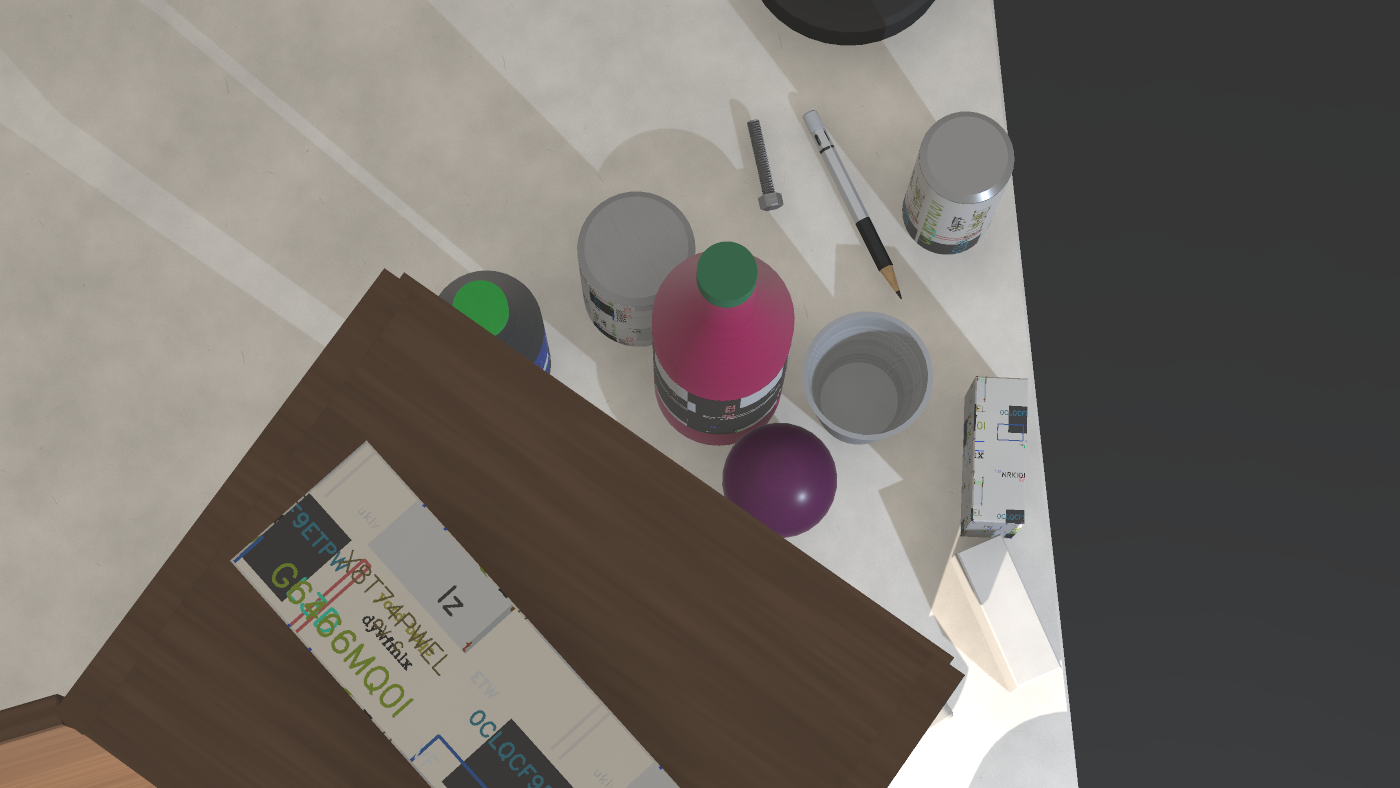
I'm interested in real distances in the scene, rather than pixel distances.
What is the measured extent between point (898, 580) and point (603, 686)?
521 millimetres

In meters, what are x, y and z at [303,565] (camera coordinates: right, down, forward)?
(-0.137, 0.059, 1.017)

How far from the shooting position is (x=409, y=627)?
101.4cm

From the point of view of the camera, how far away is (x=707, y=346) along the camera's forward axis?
1529mm

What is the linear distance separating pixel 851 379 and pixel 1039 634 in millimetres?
190

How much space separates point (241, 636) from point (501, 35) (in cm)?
64.1

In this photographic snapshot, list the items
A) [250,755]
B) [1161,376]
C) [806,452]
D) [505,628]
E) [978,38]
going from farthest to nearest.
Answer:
[1161,376]
[978,38]
[806,452]
[250,755]
[505,628]

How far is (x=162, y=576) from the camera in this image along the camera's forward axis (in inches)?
48.73

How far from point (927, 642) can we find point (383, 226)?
63.4 centimetres

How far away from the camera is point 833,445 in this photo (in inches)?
68.60

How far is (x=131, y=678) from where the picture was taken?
4.037ft

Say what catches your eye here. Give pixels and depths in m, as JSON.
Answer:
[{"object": "cup", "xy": [867, 377], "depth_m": 1.746}, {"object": "can", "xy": [630, 261], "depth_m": 1.636}]

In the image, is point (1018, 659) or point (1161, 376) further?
point (1161, 376)

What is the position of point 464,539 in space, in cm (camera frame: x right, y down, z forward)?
(-9.9, 6.1, 124.2)

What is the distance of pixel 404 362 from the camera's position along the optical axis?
125.5cm

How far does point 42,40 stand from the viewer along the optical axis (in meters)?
1.783

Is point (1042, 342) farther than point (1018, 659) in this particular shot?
Yes

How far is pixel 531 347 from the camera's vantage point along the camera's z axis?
163.2 cm
